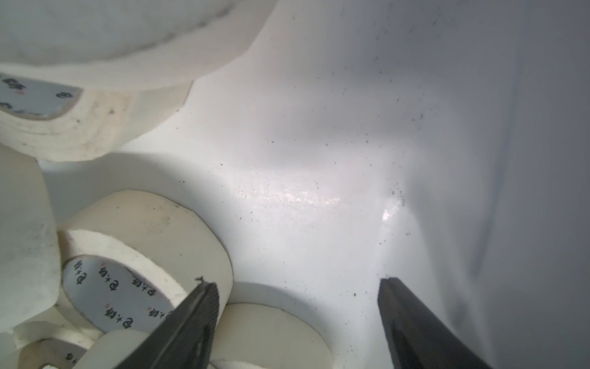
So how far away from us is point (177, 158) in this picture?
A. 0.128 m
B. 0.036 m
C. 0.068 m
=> A
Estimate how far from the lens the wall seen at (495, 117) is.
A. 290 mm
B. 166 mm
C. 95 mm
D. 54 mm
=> C
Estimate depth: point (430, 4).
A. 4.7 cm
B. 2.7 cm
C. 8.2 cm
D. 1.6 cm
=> C
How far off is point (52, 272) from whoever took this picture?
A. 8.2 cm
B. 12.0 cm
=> B
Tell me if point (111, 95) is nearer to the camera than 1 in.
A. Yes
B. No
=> B
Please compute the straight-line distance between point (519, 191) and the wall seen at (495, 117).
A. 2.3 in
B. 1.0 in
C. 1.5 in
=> C
